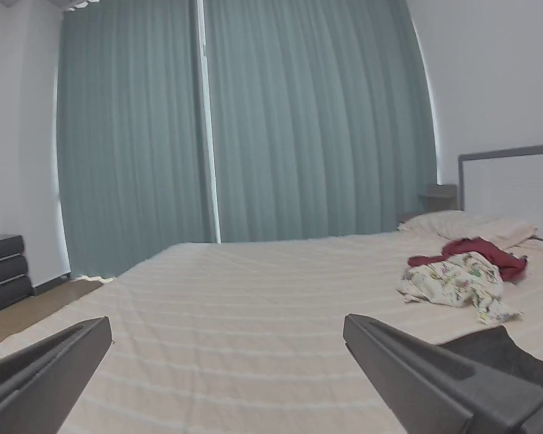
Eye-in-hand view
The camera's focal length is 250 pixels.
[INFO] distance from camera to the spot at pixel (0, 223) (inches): 56
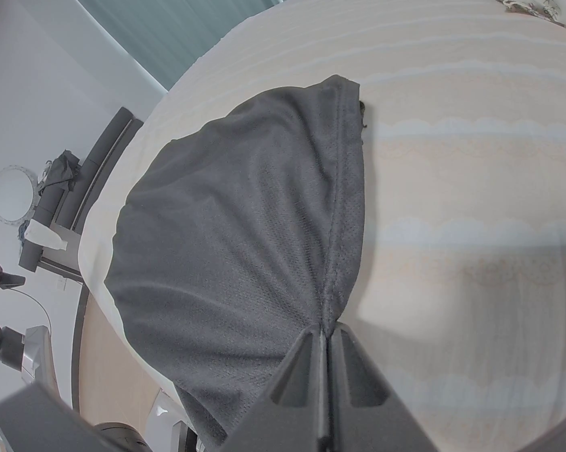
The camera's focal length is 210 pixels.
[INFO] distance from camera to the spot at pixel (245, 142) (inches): 7
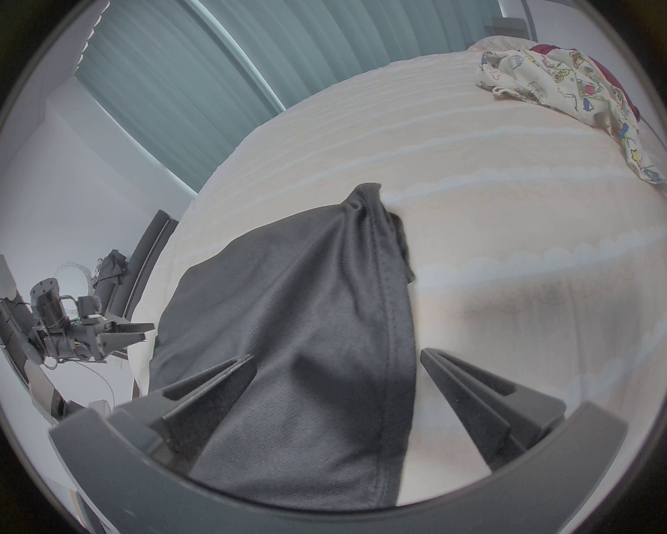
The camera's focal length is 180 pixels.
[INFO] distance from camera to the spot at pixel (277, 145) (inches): 16
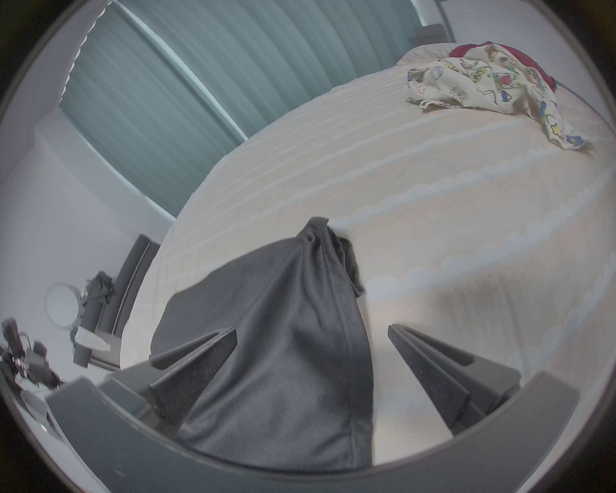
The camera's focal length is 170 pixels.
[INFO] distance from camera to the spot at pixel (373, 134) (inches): 9
